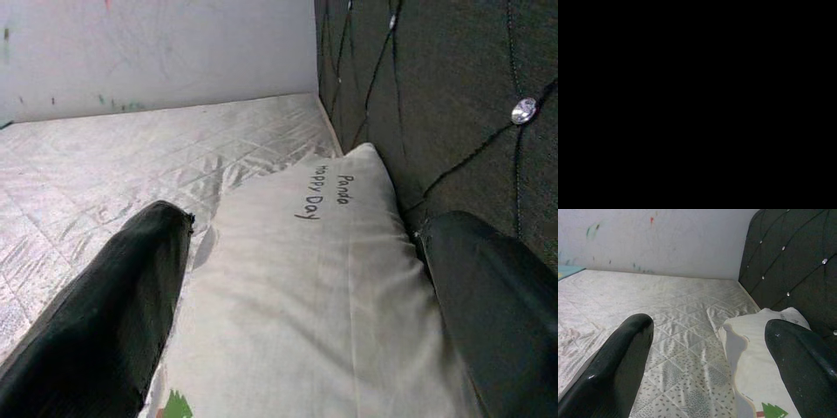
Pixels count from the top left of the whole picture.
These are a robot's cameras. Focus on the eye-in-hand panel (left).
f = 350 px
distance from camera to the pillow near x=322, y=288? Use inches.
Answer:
13.5
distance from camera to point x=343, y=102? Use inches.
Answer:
32.6
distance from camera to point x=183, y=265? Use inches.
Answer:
3.8
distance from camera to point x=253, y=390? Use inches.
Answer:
11.2
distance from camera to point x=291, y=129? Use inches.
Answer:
41.1
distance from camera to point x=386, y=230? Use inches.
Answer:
16.7
